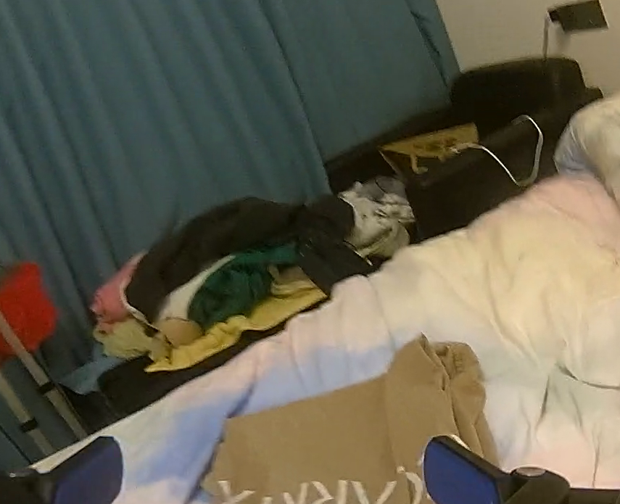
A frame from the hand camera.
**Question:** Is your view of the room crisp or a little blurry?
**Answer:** A little blurry

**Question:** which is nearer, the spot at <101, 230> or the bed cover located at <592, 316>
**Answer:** the bed cover located at <592, 316>

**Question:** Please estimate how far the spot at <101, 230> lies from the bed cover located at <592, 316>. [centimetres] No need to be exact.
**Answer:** about 143cm

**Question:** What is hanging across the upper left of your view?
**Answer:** A blue curtain

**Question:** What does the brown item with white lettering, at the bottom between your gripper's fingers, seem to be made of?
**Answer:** Fabric

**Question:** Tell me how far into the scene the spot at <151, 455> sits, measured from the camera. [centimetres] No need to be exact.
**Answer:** about 57cm

